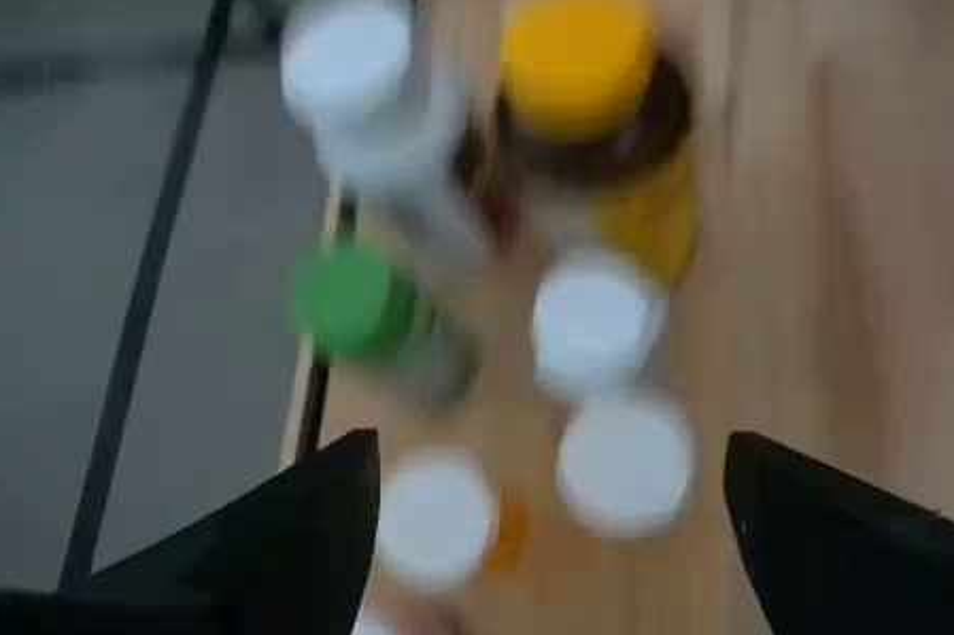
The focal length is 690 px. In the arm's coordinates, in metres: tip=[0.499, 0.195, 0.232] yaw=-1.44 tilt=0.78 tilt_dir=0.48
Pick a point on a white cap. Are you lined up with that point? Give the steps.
White cap: pixel (623, 466)
Going straight down, the gripper lands at: (682, 559)
Gap right in the image ≈ -0.011 m
Gap up in the image ≈ 0.025 m
Image right, in the arm's axes = (cos(yaw), sin(yaw)) = (cos(-1.44), sin(-1.44)) = (0.130, -0.991)
Image up, in the arm's axes = (-sin(yaw), cos(yaw)) = (0.991, 0.130)
Move = gap right × image right + gap up × image up = -0.011 × (0.130, -0.991) + 0.025 × (0.991, 0.130) = (0.023, 0.014) m
Goal = tip + move = (0.499, 0.195) + (0.023, 0.014) = (0.522, 0.209) m
Distance to move = √(0.023² + 0.014²) = 0.027 m
Lined up (within 0.02 m)? 0.027 ≥ 0.02, so no
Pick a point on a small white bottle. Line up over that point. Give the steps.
Small white bottle: pixel (379, 98)
Going straight down, the gripper lands at: (682, 559)
Gap right in the image ≈ -0.077 m
Gap up in the image ≈ 0.144 m
Image right, in the arm's axes = (cos(yaw), sin(yaw)) = (cos(-1.44), sin(-1.44)) = (0.130, -0.991)
Image up, in the arm's axes = (-sin(yaw), cos(yaw)) = (0.991, 0.130)
Move = gap right × image right + gap up × image up = -0.077 × (0.130, -0.991) + 0.144 × (0.991, 0.130) = (0.133, 0.095) m
Goal = tip + move = (0.499, 0.195) + (0.133, 0.095) = (0.632, 0.290) m
Distance to move = √(0.133² + 0.095²) = 0.163 m
Lined up to begin with (within 0.02 m)? 0.163 ≥ 0.02, so no
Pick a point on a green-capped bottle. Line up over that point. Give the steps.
Green-capped bottle: pixel (375, 323)
Going straight down, the gripper lands at: (682, 559)
Gap right in the image ≈ -0.090 m
Gap up in the image ≈ 0.074 m
Image right, in the arm's axes = (cos(yaw), sin(yaw)) = (cos(-1.44), sin(-1.44)) = (0.130, -0.991)
Image up, in the arm's axes = (-sin(yaw), cos(yaw)) = (0.991, 0.130)
Move = gap right × image right + gap up × image up = -0.090 × (0.130, -0.991) + 0.074 × (0.991, 0.130) = (0.062, 0.099) m
Goal = tip + move = (0.499, 0.195) + (0.062, 0.099) = (0.561, 0.294) m
Distance to move = √(0.062² + 0.099²) = 0.117 m
Lined up to begin with (within 0.02 m)? 0.117 ≥ 0.02, so no
